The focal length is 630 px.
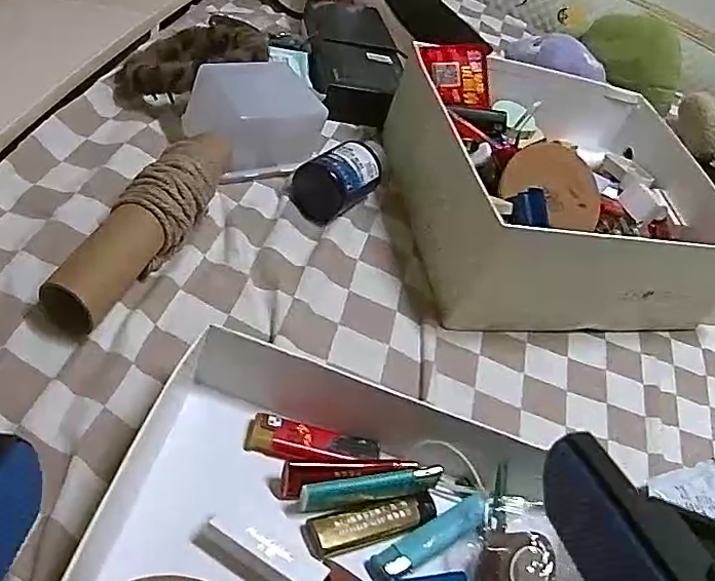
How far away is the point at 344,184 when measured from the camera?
509 mm

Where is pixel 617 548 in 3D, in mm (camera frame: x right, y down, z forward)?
(42, 40, 88)

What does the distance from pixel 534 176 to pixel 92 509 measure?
42.3 cm

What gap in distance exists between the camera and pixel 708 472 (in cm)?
44.6

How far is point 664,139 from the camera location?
2.112 feet

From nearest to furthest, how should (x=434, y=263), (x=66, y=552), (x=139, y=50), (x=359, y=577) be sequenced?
(x=66, y=552) < (x=359, y=577) < (x=434, y=263) < (x=139, y=50)

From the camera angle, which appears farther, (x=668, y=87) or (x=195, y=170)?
(x=668, y=87)

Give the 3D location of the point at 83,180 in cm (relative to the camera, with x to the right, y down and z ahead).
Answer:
(-21.6, -8.7, 46.4)

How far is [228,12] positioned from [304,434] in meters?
0.595

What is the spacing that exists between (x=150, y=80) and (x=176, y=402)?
347 millimetres

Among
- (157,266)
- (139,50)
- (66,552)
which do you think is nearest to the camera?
(66,552)

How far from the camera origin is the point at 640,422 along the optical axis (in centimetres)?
48.5

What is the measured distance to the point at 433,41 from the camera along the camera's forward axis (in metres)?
0.790

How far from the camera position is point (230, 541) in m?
0.298

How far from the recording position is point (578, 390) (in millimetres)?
494

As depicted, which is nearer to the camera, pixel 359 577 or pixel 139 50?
pixel 359 577

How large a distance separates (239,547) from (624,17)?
899mm

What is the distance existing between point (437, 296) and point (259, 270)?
149 millimetres

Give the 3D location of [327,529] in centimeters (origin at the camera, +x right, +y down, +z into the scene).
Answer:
(-1.4, 13.0, 32.8)

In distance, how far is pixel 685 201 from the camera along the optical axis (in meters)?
0.616

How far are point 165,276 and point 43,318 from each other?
0.310 ft

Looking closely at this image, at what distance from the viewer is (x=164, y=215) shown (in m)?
0.415

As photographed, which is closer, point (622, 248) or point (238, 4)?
point (622, 248)
